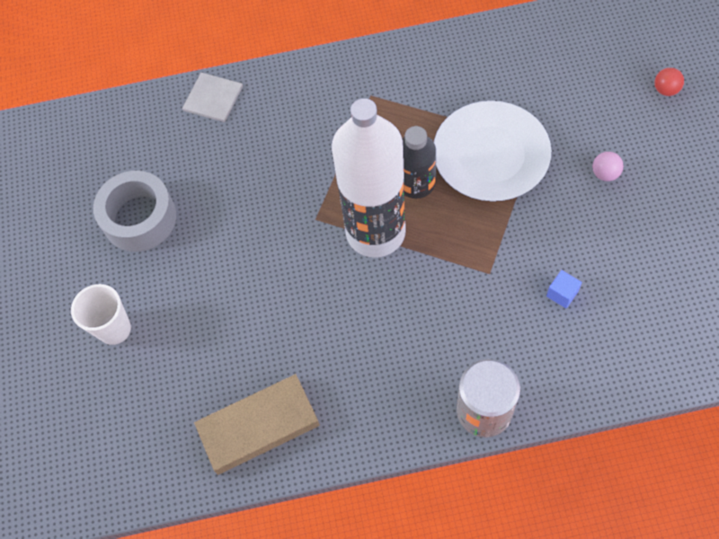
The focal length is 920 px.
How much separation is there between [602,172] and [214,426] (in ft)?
2.168

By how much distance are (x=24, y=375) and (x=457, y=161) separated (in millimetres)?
703

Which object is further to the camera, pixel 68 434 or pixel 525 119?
pixel 525 119

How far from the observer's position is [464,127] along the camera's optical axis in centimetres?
141.1

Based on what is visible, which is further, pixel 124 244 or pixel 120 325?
pixel 124 244

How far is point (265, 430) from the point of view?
121.1cm

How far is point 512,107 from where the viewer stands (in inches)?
55.59

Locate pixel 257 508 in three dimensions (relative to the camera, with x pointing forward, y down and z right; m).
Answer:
(1.975, 0.516, -0.220)

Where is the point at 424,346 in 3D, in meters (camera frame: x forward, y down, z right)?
(1.275, 0.107, 0.091)

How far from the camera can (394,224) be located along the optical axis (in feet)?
4.153

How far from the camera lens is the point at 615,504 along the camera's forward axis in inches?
76.12

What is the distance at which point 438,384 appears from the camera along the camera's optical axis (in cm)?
125.1

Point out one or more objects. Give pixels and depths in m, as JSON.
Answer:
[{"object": "ball", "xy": [608, 166], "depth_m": 1.331}, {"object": "bottle", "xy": [418, 163], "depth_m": 1.289}, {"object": "box", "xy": [256, 424], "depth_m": 1.216}]

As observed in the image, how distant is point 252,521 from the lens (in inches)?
77.35

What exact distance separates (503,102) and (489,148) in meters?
0.079

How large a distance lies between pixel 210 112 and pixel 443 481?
3.185 ft

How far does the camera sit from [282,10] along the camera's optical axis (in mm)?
2545

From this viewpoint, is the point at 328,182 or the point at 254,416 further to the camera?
the point at 328,182
